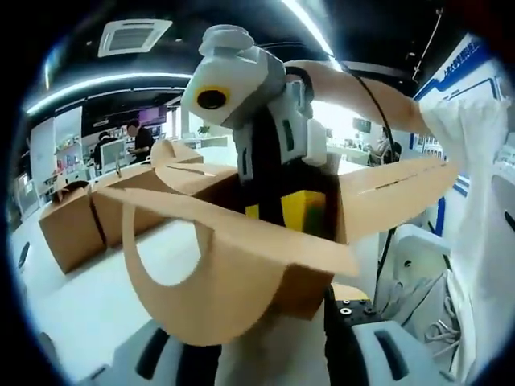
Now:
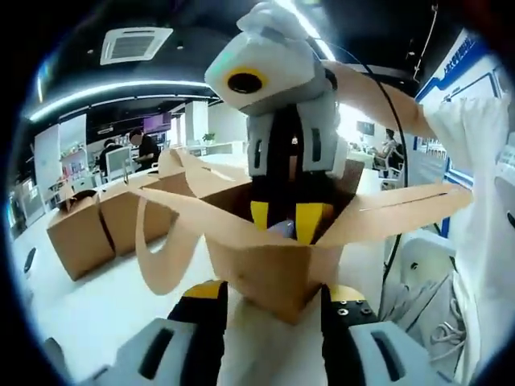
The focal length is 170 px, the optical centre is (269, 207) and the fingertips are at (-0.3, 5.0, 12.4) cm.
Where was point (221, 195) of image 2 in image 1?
[207, 190]
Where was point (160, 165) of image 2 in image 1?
[152, 156]
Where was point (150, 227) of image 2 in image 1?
[141, 217]
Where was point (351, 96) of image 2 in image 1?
[337, 94]
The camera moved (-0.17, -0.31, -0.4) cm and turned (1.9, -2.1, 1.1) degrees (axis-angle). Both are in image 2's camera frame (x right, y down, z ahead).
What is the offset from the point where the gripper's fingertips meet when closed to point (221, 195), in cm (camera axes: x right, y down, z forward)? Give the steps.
Same point in image 1: (207, 190)
Lens distortion: small
Corrected for the turn = (207, 190) rotated by (-1.9, 2.1, -1.1) degrees = (214, 197)
Shift in x = 214 - 221 = -7 px, too small to triangulate
Estimated depth ≈ 14.1 cm
Right of the camera = (x - centre x) * depth / focal length = (221 - 269) * 14.1 / 170 = -4.0 cm
Down from the camera = (y - centre y) * depth / focal length = (195 - 207) * 14.1 / 170 = -1.0 cm
From the fingertips = (right, down, depth) - fingertips = (-4.0, -1.0, 14.1) - (-0.3, 5.0, 12.4) = (-3.7, -6.0, 1.7) cm
If I closed now, would that point be between the fingertips? no
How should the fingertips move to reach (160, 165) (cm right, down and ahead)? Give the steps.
Same point in image 1: (152, 156)
Lens distortion: too large to triangulate
Estimated depth ≈ 22.6 cm
Right of the camera ≈ -17.5 cm
Down from the camera ≈ -6.7 cm
From the fingertips = (right, down, depth) - fingertips = (-17.5, -6.7, 22.6) - (-0.3, 5.0, 12.4) = (-17.2, -11.7, 10.2) cm
If I closed now, would that point be between the fingertips? no
